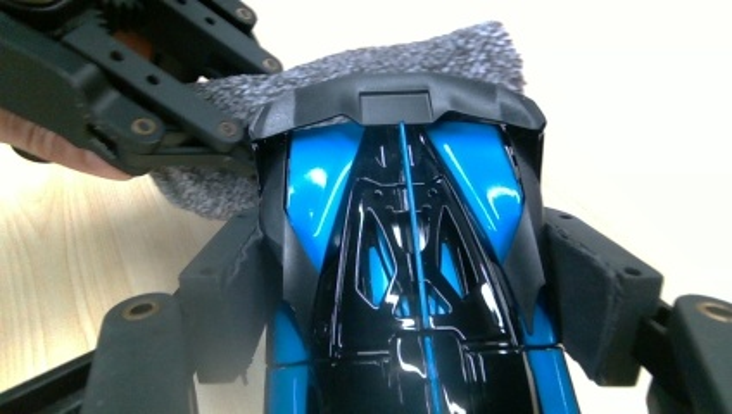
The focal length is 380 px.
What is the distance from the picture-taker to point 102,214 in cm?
23.1

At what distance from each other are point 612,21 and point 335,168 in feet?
0.98

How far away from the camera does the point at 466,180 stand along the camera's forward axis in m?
0.08

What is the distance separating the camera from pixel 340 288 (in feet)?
0.24

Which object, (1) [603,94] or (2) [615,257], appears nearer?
(2) [615,257]

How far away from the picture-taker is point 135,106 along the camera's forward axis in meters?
0.10

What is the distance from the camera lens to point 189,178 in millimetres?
130

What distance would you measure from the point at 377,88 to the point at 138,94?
0.221ft

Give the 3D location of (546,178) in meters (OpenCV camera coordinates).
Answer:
(0.099, -0.015, 0.204)

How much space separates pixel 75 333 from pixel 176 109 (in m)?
0.16

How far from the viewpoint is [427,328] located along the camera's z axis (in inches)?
2.76

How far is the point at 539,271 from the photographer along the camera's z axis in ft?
0.25

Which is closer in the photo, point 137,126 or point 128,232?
point 137,126

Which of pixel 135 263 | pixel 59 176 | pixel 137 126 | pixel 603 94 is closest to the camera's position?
pixel 137 126

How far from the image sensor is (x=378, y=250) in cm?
7.4

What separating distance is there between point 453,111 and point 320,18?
11.49 inches

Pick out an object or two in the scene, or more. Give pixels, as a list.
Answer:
- cloth (358, 64)

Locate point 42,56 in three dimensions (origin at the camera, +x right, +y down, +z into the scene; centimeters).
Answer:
(-7.8, -3.7, 9.1)
